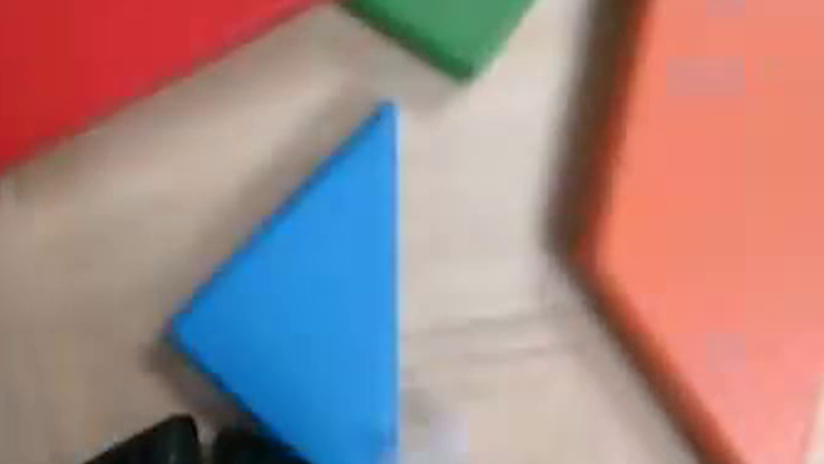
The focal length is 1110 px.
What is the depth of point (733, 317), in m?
0.12
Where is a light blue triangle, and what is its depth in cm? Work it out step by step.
Location: (289, 329)
Edge pixels: (183, 309), (395, 309)
Apparent size = 395 - 183 = 212 px
Actual size: about 2.4 cm
Depth = focal length * actual size / apparent size = 1110 * 2.4 / 212 = 12.6 cm
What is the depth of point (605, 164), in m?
0.12
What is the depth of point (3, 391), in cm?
13.0
